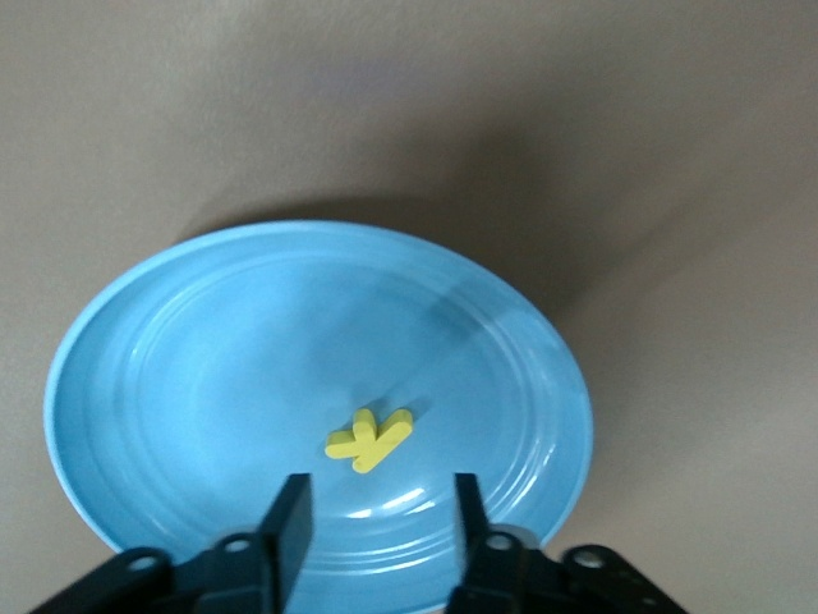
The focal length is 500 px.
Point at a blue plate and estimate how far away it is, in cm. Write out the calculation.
Pixel: (193, 385)
Edges: (72, 324), (572, 505)
Size in the image = √((572 − 72)² + (505 − 324)²) = 532 px
Real size ≈ 18.9 cm
Depth = focal length × real size ÷ size in the image = 500 × 18.9 ÷ 532 = 17.8 cm
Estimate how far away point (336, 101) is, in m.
0.15
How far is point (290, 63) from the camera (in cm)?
14.4
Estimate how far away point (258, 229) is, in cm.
13.7
